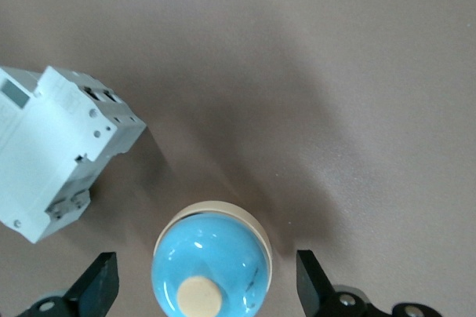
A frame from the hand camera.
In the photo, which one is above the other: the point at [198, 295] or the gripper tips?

the gripper tips

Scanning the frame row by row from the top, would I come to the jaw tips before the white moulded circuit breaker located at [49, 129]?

no

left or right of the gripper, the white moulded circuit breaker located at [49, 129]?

left

